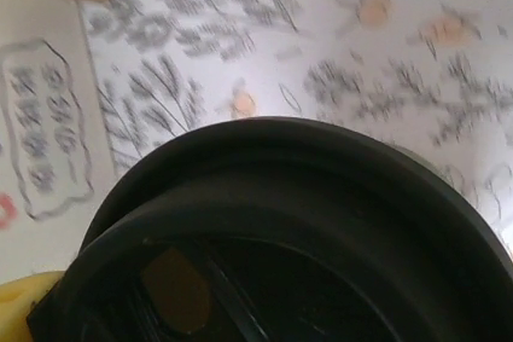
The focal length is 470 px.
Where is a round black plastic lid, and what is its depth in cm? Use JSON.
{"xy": [302, 245], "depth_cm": 6.5}
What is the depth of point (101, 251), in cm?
7.5
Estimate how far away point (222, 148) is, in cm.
8.2
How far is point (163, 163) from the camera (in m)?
0.09
